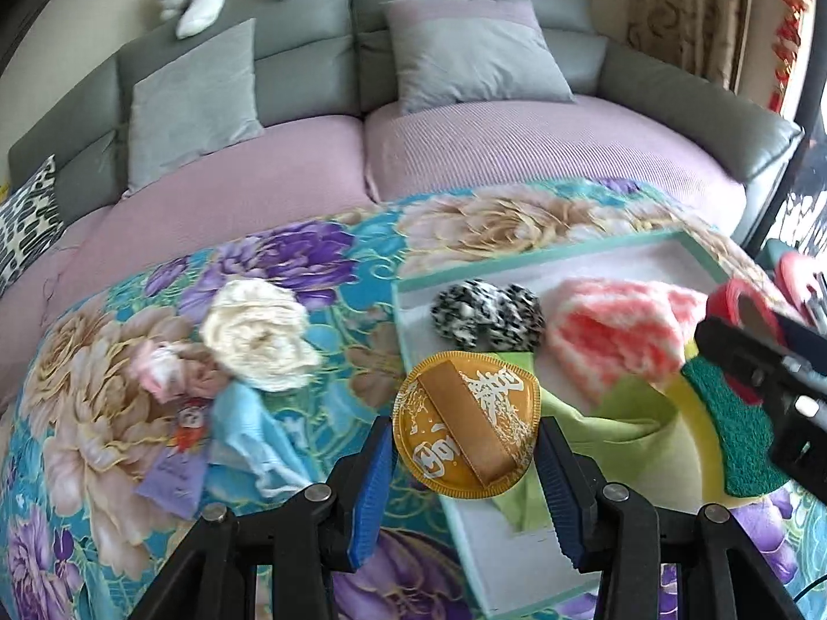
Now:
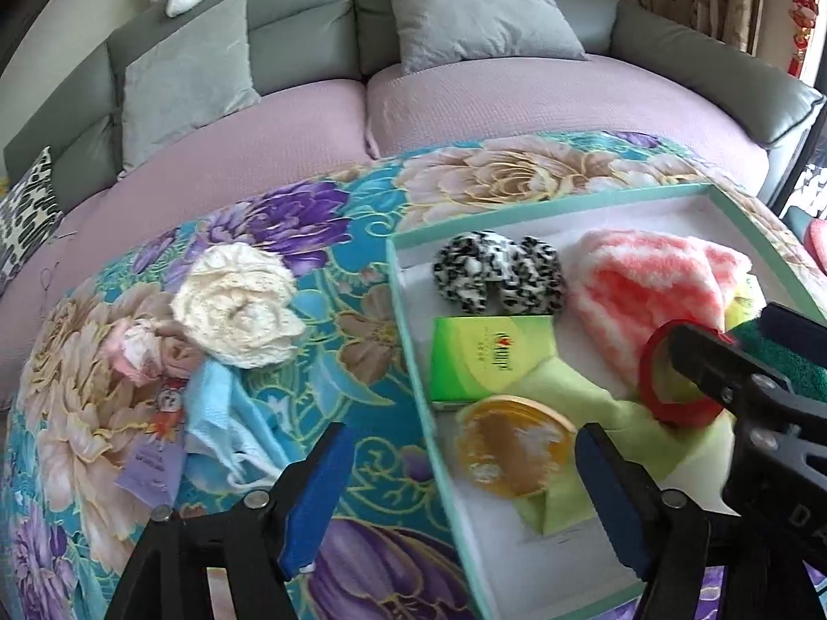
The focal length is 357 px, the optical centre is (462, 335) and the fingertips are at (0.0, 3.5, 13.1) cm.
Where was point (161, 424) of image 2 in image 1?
[185, 438]
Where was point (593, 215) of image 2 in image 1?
[572, 263]
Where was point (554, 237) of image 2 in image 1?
[536, 282]
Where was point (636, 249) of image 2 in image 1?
[603, 296]
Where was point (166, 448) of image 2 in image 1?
[190, 460]
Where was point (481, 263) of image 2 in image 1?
[473, 309]
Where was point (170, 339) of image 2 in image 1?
[194, 362]
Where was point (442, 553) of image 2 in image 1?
[439, 550]
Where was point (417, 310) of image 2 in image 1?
[418, 346]
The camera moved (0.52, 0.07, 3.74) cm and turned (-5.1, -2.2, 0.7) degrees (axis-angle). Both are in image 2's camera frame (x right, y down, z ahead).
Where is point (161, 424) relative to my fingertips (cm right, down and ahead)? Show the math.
In image 1: (185, 438)
Lens distortion: too large to triangulate
Estimated depth ≈ 16.4 cm
Right of the camera ≈ -19.4 cm
Down from the camera ≈ 5.7 cm
Offset = (right, down, depth) - fingertips = (-19.4, 5.7, 16.4) - (0.0, 3.5, 13.1) = (-19.4, 2.2, 3.3) cm
Between the fingers? no
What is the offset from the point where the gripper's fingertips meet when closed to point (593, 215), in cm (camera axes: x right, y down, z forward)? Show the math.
In image 1: (572, 263)
Lens distortion: too large to triangulate
Estimated depth ≈ 24.5 cm
Right of the camera ≈ 9.9 cm
Down from the camera ≈ -9.0 cm
Offset = (right, down, depth) - fingertips = (9.9, -9.0, 24.5) - (0.0, 3.5, 13.1) = (9.9, -12.5, 11.4) cm
Between the fingers? no
